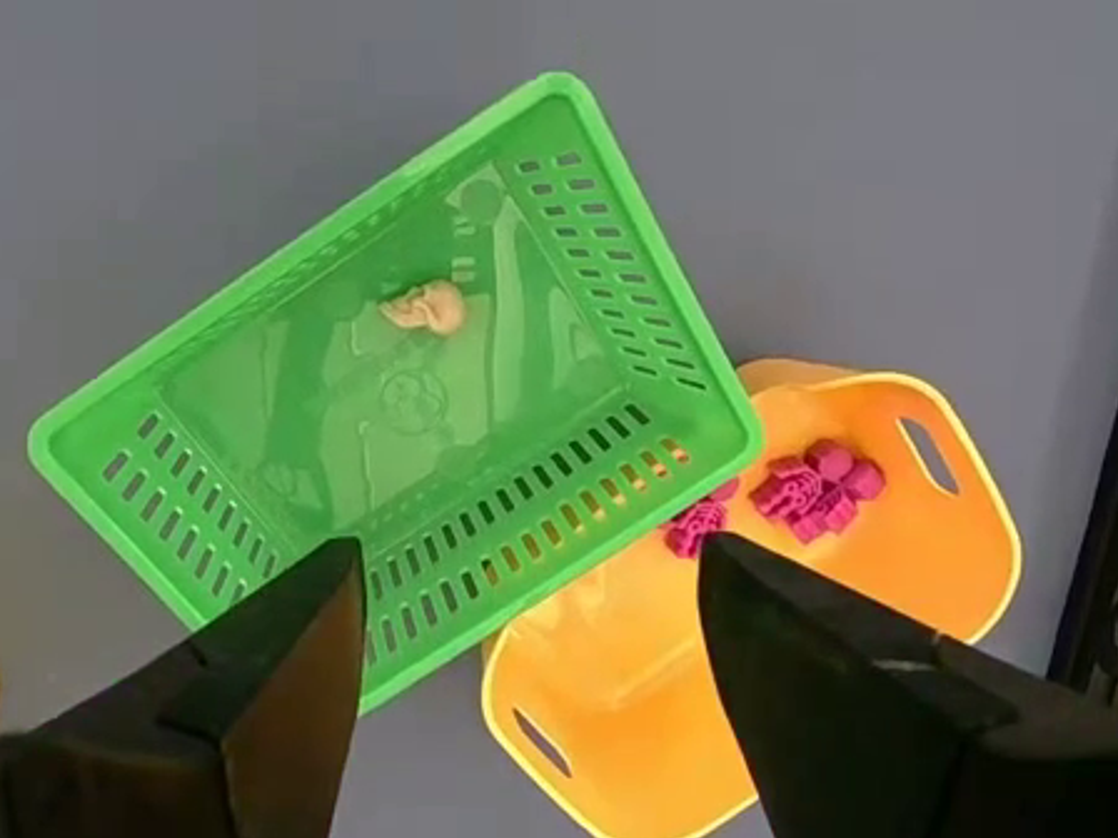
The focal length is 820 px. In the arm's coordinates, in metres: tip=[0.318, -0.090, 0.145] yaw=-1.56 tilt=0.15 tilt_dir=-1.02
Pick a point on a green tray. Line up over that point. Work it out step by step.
Green tray: pixel (497, 445)
Spot straight below the gripper: (424, 372)
Gap right in the image ≈ 0.024 m
Gap up in the image ≈ -0.024 m
Image right, in the arm's axes = (cos(yaw), sin(yaw)) = (cos(-1.56), sin(-1.56)) = (0.011, -1.000)
Image up, in the arm's axes = (-sin(yaw), cos(yaw)) = (1.000, 0.011)
Move = gap right × image right + gap up × image up = 0.024 × (0.011, -1.000) + (-0.024) × (1.000, 0.011) = (-0.024, -0.024) m
Goal = tip + move = (0.318, -0.090) + (-0.024, -0.024) = (0.294, -0.114) m
Length of the move = √((-0.024)² + (-0.024)²) = 0.034 m
Lined up already (within 0.02 m)? 0.034 ≥ 0.02, so no
